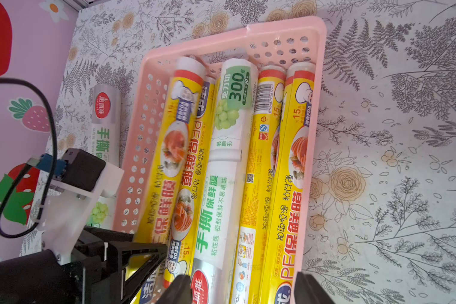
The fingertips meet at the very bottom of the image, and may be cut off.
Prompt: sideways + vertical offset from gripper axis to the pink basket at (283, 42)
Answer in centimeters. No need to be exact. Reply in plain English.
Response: In gripper coordinates, pointing the fingers straight at the pink basket at (283, 42) calls for a shift of 5 cm right and 11 cm up.

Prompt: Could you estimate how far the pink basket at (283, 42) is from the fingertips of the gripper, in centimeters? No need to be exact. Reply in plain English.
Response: The distance separating the pink basket at (283, 42) from the fingertips is 24 cm.

